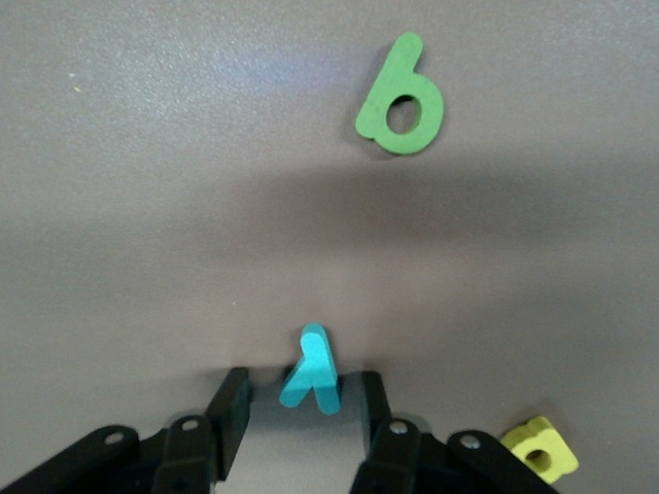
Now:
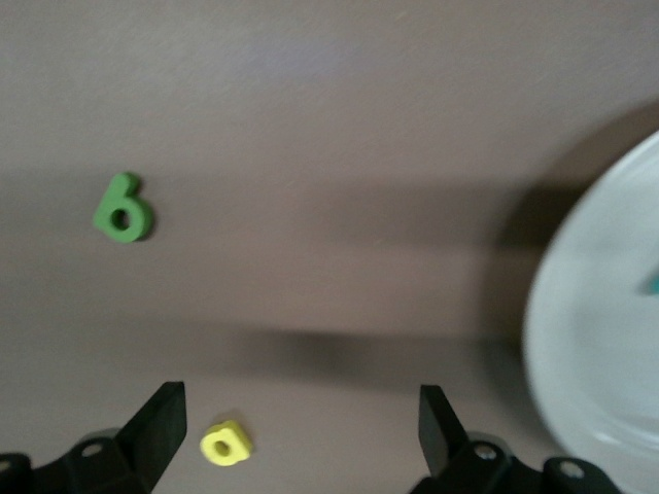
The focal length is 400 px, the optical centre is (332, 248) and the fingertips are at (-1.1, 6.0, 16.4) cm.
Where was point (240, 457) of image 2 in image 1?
[565, 469]
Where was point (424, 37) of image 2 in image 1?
out of view
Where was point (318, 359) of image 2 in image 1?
out of view
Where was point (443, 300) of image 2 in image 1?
out of view
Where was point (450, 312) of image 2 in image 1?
out of view
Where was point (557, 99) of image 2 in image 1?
out of view
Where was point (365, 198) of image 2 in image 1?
out of view
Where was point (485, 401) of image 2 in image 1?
out of view
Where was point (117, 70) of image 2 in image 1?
out of view
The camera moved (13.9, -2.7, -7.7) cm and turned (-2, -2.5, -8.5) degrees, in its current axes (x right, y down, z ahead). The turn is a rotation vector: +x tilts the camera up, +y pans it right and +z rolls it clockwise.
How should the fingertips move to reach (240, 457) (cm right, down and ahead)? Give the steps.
In image 1: (565, 469)
Lens distortion: small
Corrected for the turn = (565, 469) rotated by (2, 2.5, 8.5) degrees = (549, 489)
Parallax in x = 549 - 240 = 309 px
Pixels from centre = 549 - 332 = 217 px
Depth = (focal length * move right - pixels from centre * move ahead) / parallax = (400 * 13.9 - 217 * (-7.7)) / 309 = (5560 - (-1670.9)) / 309 = 7230.9 / 309 = 23.4 cm
Right of the camera ≈ -5.4 cm
Down from the camera ≈ 12.4 cm
Offset = (right, down, depth) - fingertips = (-5.4, 12.4, 23.4) - (-1.1, 6.0, 16.4) = (-4.3, 6.4, 7.0) cm
Between the fingers? no
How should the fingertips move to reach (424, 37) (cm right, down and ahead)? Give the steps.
In image 1: out of view, so can't triangulate
Depth by eye ≈ 16.8 cm
Right of the camera = (x - centre x) * depth / focal length = (424 - 332) * 16.8 / 400 = 3.9 cm
Down from the camera = (y - centre y) * depth / focal length = (37 - 248) * 16.8 / 400 = -8.9 cm
Offset = (right, down, depth) - fingertips = (3.9, -8.9, 16.8) - (-1.1, 6.0, 16.4) = (5.0, -14.9, 0.4) cm
Between the fingers? no
